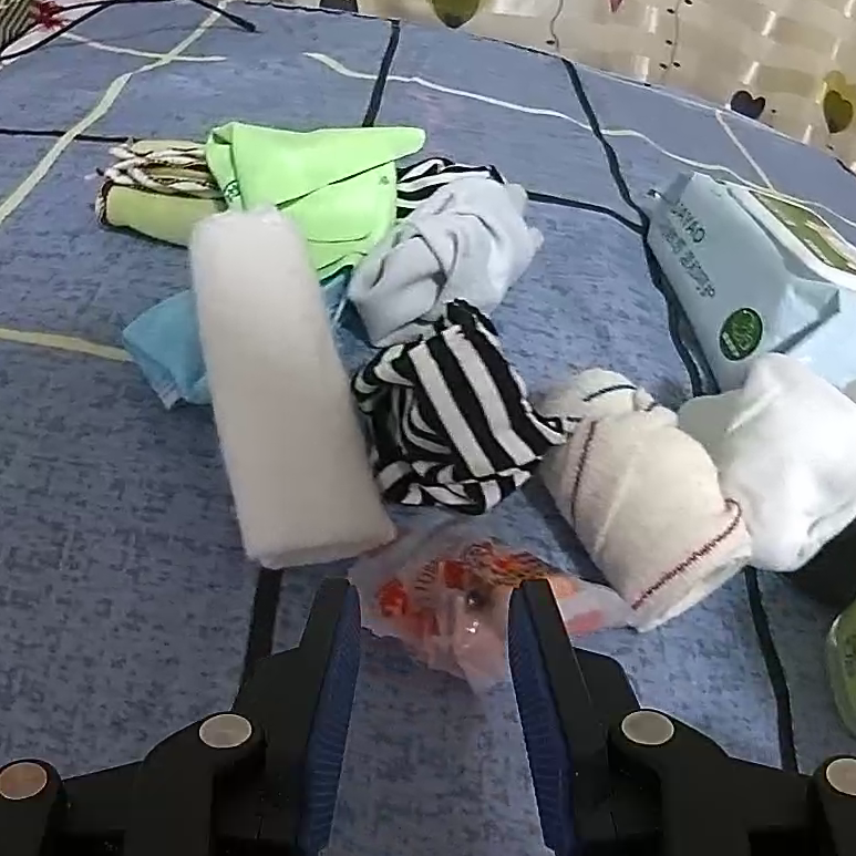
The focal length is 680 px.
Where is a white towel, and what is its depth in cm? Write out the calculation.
Location: (287, 421)
Edges: (213, 407), (342, 367)
Apparent size = √((342 − 213)² + (407 − 367)²) = 135 px
Actual size ≈ 3.7 cm
Distance from the camera = focal length × actual size / apparent size = 680 × 3.7 / 135 = 18.6 cm
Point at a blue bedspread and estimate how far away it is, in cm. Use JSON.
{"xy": [17, 566], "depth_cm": 16.8}
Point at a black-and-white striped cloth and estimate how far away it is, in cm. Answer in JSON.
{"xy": [453, 431], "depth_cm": 16.7}
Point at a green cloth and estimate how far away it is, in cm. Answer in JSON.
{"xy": [330, 182], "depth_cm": 25.0}
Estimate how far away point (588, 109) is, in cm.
49.3
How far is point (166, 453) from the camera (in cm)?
20.4
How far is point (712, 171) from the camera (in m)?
0.47
